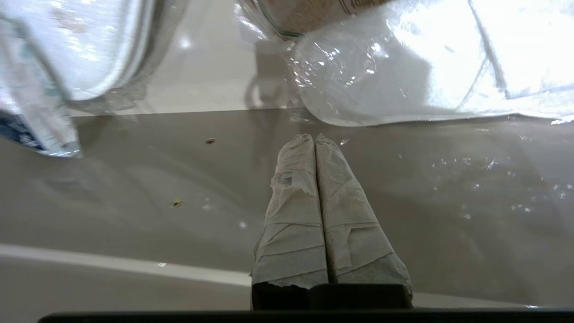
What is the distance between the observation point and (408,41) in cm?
15.8

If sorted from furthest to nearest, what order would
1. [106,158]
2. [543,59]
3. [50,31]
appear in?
[106,158]
[50,31]
[543,59]

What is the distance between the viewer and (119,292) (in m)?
0.169

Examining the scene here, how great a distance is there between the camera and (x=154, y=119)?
10.94 inches

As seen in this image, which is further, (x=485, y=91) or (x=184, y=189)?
(x=184, y=189)

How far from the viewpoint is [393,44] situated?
16.0cm

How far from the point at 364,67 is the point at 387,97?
26 mm

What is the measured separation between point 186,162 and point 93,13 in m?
0.114

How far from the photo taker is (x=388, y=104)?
0.189 metres

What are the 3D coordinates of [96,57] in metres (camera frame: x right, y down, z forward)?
(-0.139, -0.076, 0.205)

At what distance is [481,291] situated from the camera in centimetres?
13.2

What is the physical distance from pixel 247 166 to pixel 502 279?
162 mm

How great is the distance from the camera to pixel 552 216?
14.9cm

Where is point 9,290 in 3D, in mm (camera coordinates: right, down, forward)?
(-180, 82, 183)

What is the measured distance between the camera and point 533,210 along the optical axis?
6.04 inches

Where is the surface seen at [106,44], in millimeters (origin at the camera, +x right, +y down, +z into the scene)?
(-126, -82, 196)

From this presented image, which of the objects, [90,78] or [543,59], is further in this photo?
[90,78]

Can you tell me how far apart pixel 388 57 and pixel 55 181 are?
0.917ft

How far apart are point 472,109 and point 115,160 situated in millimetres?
276

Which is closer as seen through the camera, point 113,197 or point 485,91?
point 485,91

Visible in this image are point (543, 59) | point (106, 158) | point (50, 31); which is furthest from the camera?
point (106, 158)

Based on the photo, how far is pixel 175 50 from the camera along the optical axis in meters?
0.231

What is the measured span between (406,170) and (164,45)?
0.669 feet
